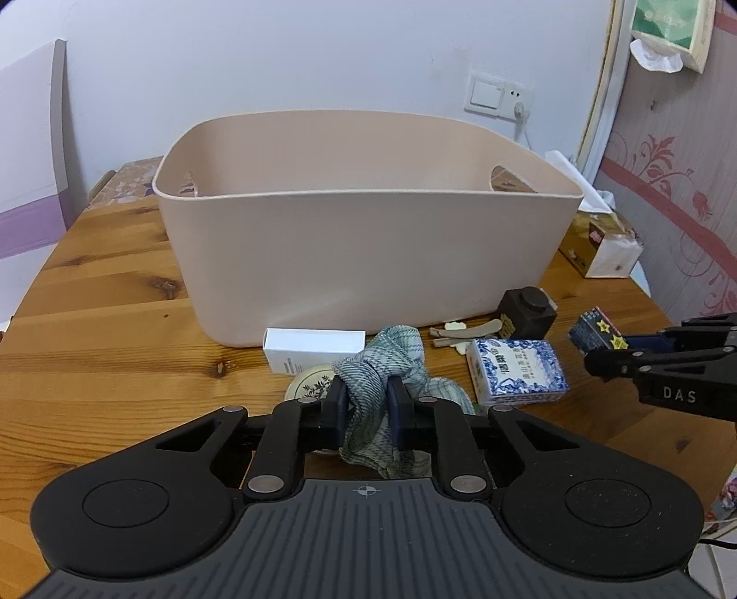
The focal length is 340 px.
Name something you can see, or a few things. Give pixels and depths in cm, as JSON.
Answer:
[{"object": "blue-and-white patterned box", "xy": [516, 371], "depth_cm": 20.1}, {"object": "large beige tub", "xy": [369, 258], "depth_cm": 17.5}, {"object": "crumpled green checked cloth", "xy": [387, 364], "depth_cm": 13.9}, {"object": "round tin", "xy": [313, 387], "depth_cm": 17.5}, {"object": "black cube", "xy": [528, 311], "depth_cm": 22.0}, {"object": "white carton", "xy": [313, 348], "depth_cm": 19.0}]

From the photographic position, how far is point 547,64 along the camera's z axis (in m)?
0.545

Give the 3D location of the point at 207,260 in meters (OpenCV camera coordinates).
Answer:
(-0.075, -0.023, 0.154)

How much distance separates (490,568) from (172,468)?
0.211 feet

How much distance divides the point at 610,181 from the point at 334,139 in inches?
30.51

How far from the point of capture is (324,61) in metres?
0.481

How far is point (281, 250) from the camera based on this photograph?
15.8 cm

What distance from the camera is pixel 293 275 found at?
0.171 metres

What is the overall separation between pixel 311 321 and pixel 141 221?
0.283 metres

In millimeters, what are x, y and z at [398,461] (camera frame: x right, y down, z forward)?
(14, 61, 128)

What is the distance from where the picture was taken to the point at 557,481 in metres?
0.056

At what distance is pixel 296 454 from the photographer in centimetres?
7.3

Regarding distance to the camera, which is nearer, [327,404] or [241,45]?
[327,404]

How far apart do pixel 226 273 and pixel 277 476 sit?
0.121 m

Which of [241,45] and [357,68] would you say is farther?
[357,68]

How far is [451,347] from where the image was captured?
0.240m

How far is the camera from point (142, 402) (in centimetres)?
17.9

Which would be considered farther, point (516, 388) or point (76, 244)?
point (76, 244)
